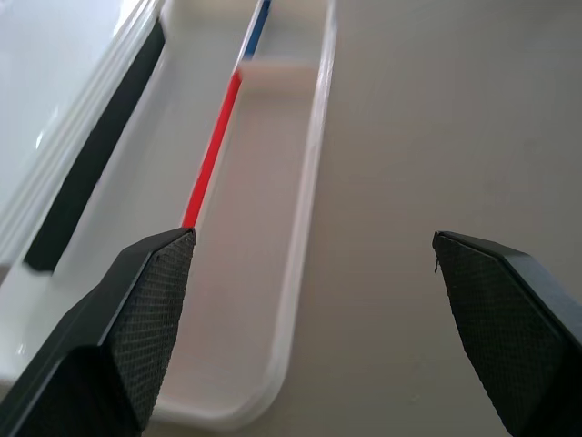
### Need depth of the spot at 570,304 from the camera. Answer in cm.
6.2

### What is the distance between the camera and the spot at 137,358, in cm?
6.5

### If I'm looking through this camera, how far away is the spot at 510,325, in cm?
6.9

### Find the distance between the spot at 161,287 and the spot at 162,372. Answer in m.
0.018

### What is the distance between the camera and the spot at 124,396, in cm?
6.1

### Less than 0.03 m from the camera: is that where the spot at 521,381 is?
No.

